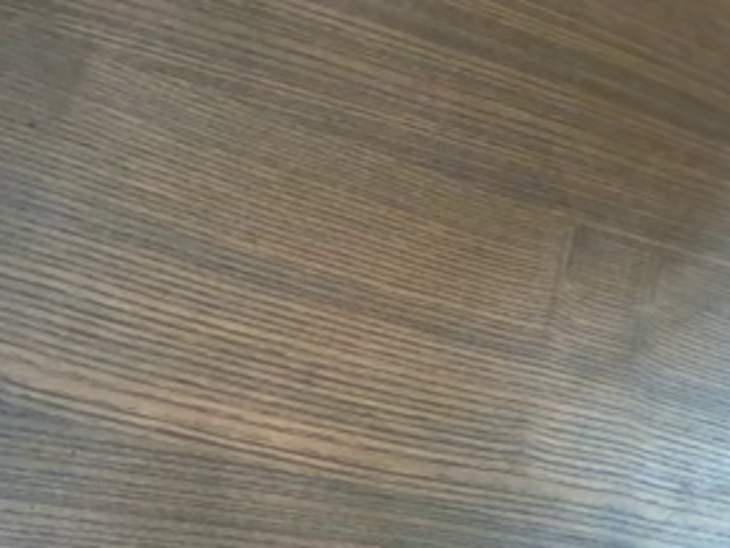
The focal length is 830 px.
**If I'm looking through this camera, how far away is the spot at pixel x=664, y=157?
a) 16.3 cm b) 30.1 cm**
b)

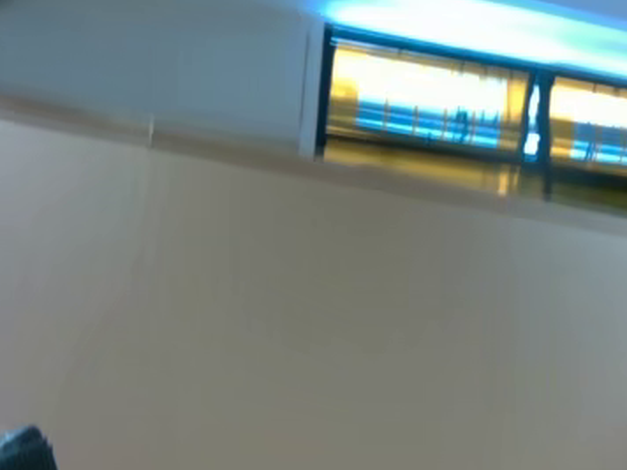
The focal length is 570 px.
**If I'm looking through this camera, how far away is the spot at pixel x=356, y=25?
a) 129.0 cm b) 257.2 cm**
b)

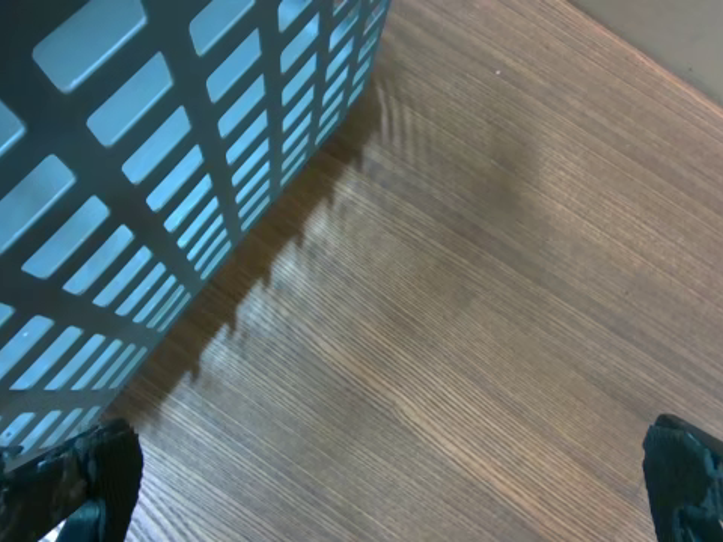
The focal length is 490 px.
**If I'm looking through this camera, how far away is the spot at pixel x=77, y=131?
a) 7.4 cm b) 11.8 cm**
b)

